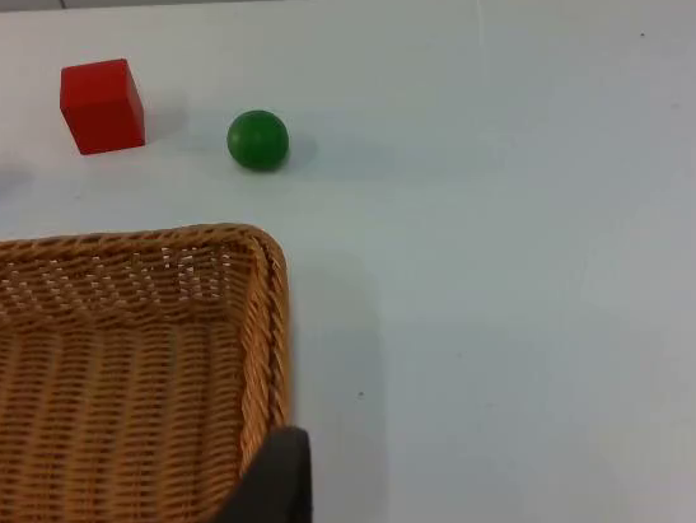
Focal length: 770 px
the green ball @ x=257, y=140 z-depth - 552 mm
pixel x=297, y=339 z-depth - 474 mm
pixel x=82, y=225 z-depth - 548 mm
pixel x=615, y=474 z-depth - 407 mm
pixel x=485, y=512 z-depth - 396 mm
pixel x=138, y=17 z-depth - 725 mm
